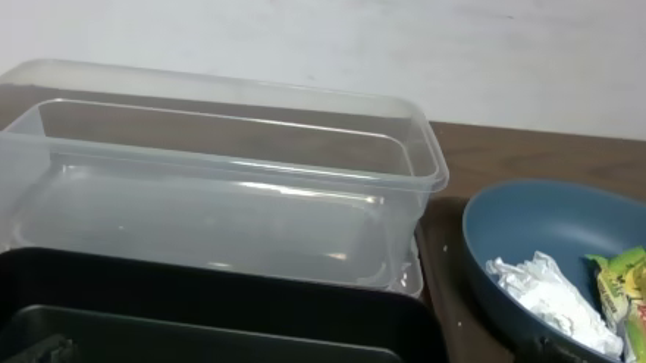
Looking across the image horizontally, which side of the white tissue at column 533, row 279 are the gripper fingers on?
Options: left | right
left
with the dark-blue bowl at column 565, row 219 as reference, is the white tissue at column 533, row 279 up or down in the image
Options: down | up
down
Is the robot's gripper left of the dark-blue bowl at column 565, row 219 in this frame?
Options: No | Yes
Yes
